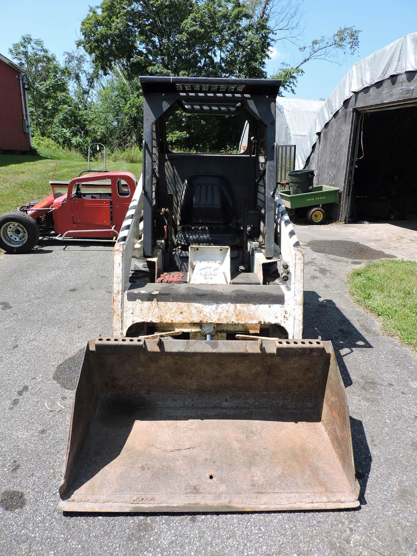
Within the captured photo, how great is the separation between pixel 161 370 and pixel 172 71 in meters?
23.9

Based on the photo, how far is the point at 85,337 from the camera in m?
4.78

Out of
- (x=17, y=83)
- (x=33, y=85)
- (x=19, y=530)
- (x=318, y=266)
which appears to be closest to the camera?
(x=19, y=530)

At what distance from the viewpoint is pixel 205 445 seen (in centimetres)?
283

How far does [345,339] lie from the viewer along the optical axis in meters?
4.88

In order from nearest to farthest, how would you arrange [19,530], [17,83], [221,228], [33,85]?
[19,530]
[221,228]
[17,83]
[33,85]

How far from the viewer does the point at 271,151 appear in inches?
157

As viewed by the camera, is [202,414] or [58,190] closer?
[202,414]

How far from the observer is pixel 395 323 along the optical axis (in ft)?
17.1

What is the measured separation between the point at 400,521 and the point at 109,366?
2160mm

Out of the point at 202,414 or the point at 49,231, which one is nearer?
the point at 202,414

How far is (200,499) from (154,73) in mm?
24076

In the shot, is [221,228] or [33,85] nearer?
[221,228]

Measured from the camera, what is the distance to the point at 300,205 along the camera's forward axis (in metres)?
12.5

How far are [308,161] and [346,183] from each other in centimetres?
342

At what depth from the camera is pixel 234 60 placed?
23.3 metres

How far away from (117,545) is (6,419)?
1.59 metres

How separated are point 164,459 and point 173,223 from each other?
3.13 m

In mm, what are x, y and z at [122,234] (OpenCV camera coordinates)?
(-795, -398, 3744)

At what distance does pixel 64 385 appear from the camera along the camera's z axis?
150 inches

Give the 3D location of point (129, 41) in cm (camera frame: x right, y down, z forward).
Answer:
(-468, -1407, 2417)

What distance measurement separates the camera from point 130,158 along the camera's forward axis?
24.1 metres

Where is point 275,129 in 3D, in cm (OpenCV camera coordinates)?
(64, -142, 389)
